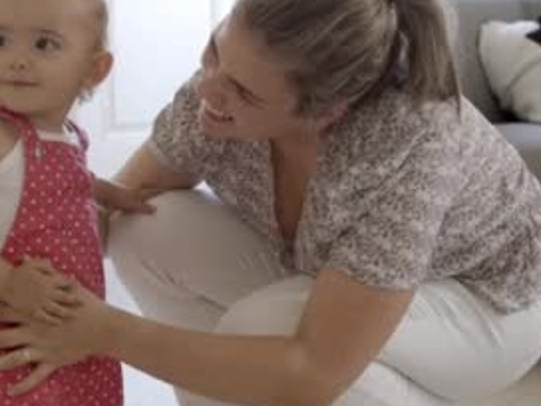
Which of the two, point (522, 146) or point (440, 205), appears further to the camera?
point (522, 146)

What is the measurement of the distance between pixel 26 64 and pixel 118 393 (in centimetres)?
35

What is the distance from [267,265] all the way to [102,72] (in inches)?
14.2

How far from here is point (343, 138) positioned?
1.40 metres

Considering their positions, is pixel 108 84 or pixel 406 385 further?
pixel 108 84

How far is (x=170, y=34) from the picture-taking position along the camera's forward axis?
4.32m

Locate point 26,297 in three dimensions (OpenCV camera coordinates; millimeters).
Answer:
(-227, 89, 1304)

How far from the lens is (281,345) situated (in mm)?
1306

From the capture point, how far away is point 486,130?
4.99 feet

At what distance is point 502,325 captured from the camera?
1.55 m

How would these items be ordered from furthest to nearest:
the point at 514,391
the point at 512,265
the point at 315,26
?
the point at 514,391 → the point at 512,265 → the point at 315,26

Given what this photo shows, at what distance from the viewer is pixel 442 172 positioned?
4.44 feet

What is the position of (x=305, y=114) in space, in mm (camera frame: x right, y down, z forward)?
(33, -85, 1350)

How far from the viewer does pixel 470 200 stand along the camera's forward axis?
57.3 inches

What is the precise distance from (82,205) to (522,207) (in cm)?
47

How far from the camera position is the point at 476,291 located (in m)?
1.55

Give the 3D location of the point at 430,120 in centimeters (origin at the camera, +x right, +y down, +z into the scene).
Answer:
(15, -8, 137)

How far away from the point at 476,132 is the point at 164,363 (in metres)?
0.42

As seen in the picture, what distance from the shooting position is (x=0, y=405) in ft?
4.37

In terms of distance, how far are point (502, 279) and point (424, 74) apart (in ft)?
0.97

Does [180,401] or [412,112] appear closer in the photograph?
[412,112]

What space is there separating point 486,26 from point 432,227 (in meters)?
1.69

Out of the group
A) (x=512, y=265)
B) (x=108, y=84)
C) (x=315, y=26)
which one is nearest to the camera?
(x=315, y=26)
